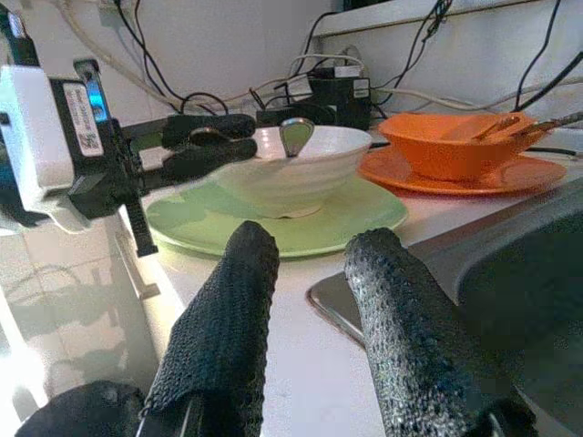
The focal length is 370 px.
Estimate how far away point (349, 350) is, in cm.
18.0
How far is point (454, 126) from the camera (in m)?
0.49
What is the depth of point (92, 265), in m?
0.80
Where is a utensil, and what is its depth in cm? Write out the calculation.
Position in the image: (296, 131)
Edge pixels: (281, 137), (311, 137)
Size in the image = 311 − 281 = 30 px
True size ≈ 2.1 cm
Depth = focal length × true size ÷ size in the image = 370 × 2.1 ÷ 30 = 25.9 cm
